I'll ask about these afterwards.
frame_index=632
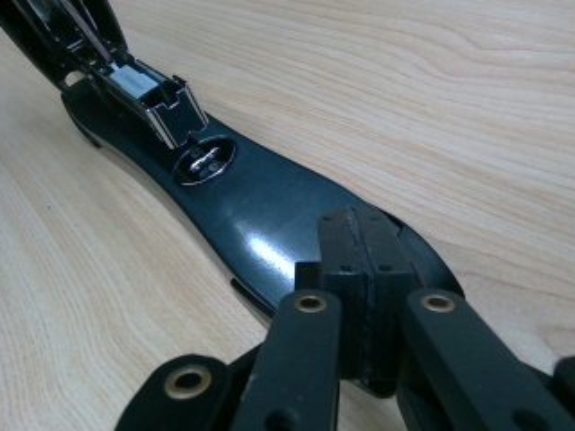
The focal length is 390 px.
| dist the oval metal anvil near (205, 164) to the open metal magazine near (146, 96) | 1.3 in |
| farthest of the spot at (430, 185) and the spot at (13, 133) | the spot at (13, 133) |
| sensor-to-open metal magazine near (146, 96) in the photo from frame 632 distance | 5.4 in |
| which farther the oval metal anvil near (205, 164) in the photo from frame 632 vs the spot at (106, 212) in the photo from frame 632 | the spot at (106, 212) in the photo from frame 632 |
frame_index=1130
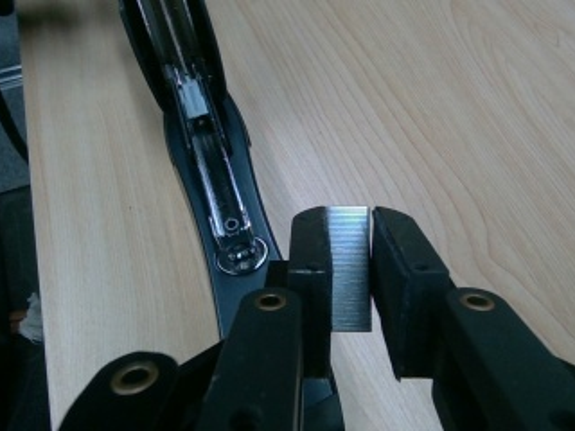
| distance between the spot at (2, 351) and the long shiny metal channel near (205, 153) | 7.2 in |
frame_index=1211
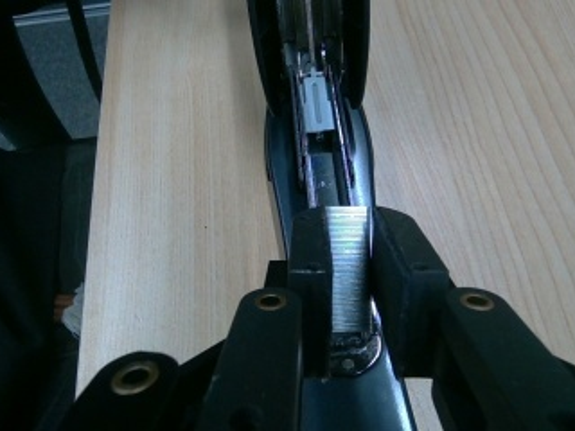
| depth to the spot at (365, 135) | 7.5 in |
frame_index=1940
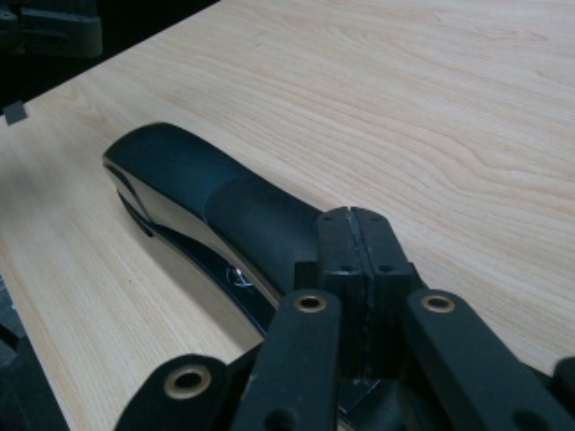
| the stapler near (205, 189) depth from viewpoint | 7.2 in |
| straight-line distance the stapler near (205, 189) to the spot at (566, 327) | 6.7 in |
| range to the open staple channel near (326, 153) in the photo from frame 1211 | 6.4 in |
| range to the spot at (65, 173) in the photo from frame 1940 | 13.2 in |
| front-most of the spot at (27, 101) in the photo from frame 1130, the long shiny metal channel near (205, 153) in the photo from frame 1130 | the long shiny metal channel near (205, 153) in the photo from frame 1130 |
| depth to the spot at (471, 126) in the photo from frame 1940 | 10.0 in |
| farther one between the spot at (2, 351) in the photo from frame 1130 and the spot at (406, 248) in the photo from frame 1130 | the spot at (2, 351) in the photo from frame 1130 |
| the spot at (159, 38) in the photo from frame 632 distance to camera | 11.3 in |
